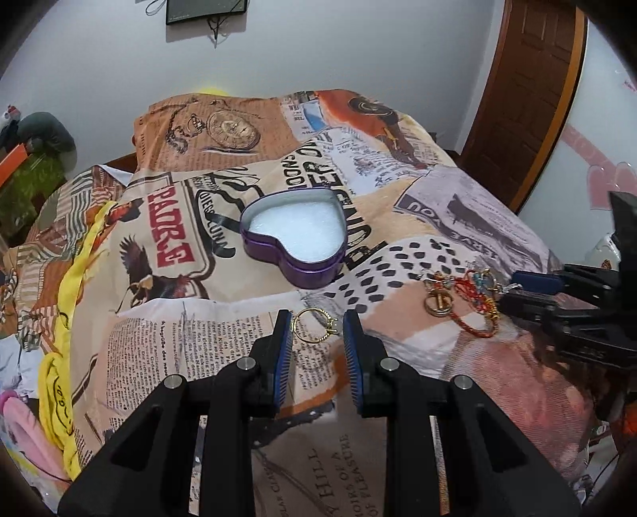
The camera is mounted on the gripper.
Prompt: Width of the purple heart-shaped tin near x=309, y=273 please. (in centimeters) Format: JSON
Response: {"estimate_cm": 9.5}

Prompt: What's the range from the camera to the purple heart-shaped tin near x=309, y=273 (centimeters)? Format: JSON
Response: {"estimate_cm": 19.5}

